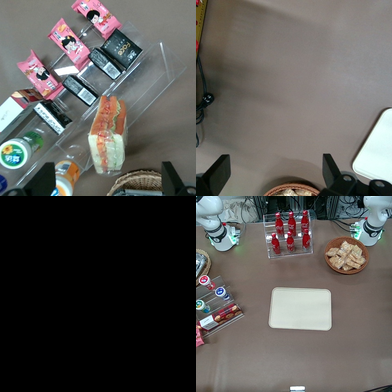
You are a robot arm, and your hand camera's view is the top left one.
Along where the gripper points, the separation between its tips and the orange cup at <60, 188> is eleven centimetres.
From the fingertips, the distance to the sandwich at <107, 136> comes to ten centimetres.
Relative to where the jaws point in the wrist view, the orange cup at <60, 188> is ten centimetres down.
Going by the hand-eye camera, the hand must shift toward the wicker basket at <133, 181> down.
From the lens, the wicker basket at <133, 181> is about forty-six centimetres away.
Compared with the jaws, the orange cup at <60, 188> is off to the left.
